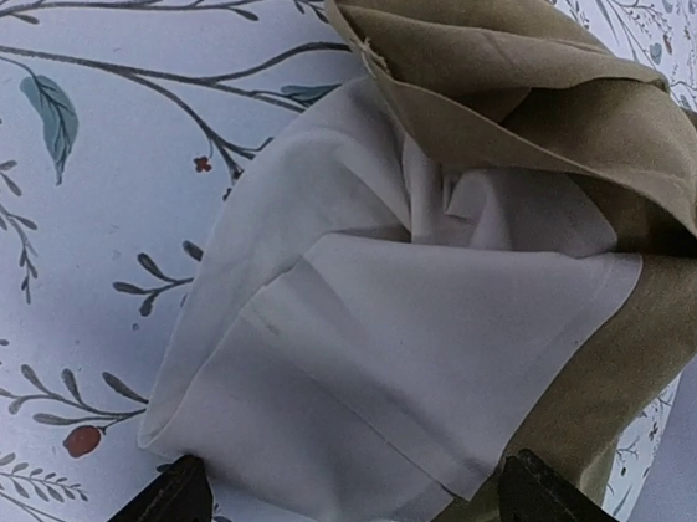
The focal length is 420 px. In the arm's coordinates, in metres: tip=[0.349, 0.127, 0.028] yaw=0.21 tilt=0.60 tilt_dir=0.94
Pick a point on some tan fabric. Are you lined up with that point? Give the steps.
Tan fabric: pixel (490, 77)
Spot straight below the gripper: (344, 467)
Offset right in the image ≈ 0.034 m
Offset up in the image ≈ 0.097 m
Image right, in the arm's axes = (cos(yaw), sin(yaw)) = (cos(0.21), sin(0.21)) = (0.978, 0.208)
Image up, in the arm's axes = (-sin(yaw), cos(yaw)) = (-0.208, 0.978)
Move = offset right * image right + offset up * image up = 0.034 * (0.978, 0.208) + 0.097 * (-0.208, 0.978) = (0.013, 0.102) m
New position = tip + move = (0.349, 0.127) + (0.013, 0.102) = (0.362, 0.229) m
Length of the move = sqrt(0.013^2 + 0.102^2) = 0.103 m
Lined up (within 0.02 m)? 0.103 >= 0.02, so no
